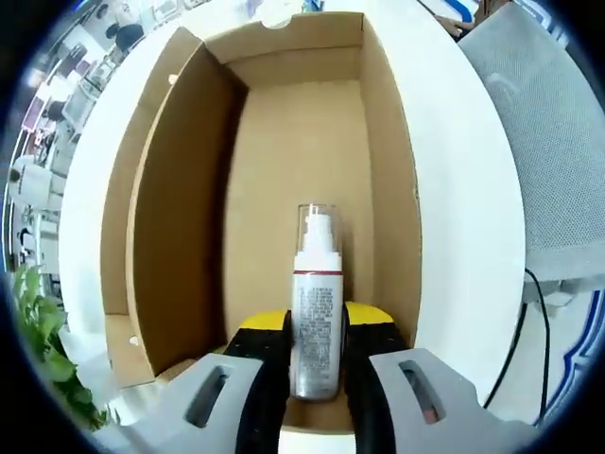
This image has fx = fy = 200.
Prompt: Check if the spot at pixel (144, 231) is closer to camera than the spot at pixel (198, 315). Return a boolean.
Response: True

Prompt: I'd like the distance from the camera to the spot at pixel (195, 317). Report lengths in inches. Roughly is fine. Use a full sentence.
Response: From the look of it, the spot at pixel (195, 317) is 5 inches from the camera.

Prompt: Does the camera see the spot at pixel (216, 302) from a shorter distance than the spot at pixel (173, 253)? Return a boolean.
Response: False

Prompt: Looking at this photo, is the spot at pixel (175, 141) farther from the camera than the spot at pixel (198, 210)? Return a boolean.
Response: False

